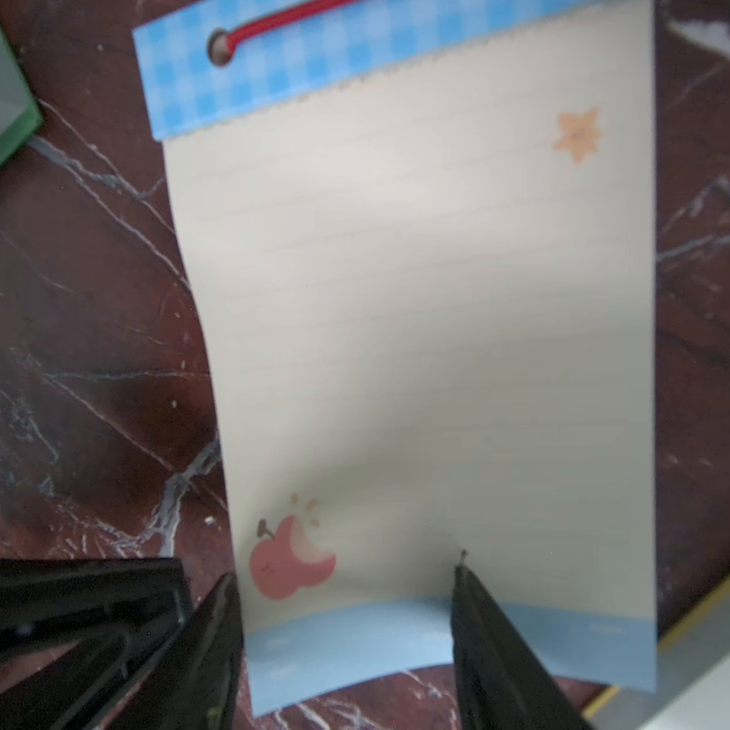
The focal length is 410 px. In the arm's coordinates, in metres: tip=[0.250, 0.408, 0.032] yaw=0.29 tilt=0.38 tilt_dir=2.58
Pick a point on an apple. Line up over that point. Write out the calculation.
Apple: at (290, 565)
Going straight down, the gripper lands at: (350, 579)
Gap right in the image ≈ -0.015 m
Gap up in the image ≈ 0.002 m
Image right, in the arm's axes = (cos(yaw), sin(yaw)) = (cos(0.29), sin(0.29)) = (0.958, 0.286)
Image up, in the arm's axes = (-sin(yaw), cos(yaw)) = (-0.286, 0.958)
Move = gap right · image right + gap up · image up = -0.015 · (0.958, 0.286) + 0.002 · (-0.286, 0.958) = (-0.015, -0.002) m
Goal = tip + move = (0.250, 0.408) + (-0.015, -0.002) = (0.235, 0.406) m
Length of the move = √((-0.015)² + (-0.002)²) = 0.015 m
Lined up before the move (within 0.02 m)? 0.015 < 0.02, so yes
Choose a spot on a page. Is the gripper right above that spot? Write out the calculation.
Page: at (417, 225)
Going straight down, the gripper lands at: (350, 579)
Gap right in the image ≈ 0.013 m
Gap up in the image ≈ 0.076 m
Image right, in the arm's axes = (cos(yaw), sin(yaw)) = (cos(0.29), sin(0.29)) = (0.958, 0.286)
Image up, in the arm's axes = (-sin(yaw), cos(yaw)) = (-0.286, 0.958)
Move = gap right · image right + gap up · image up = 0.013 · (0.958, 0.286) + 0.076 · (-0.286, 0.958) = (-0.009, 0.077) m
Goal = tip + move = (0.250, 0.408) + (-0.009, 0.077) = (0.241, 0.485) m
Length of the move = √((-0.009)² + 0.077²) = 0.078 m
Lined up (within 0.02 m)? 0.078 ≥ 0.02, so no
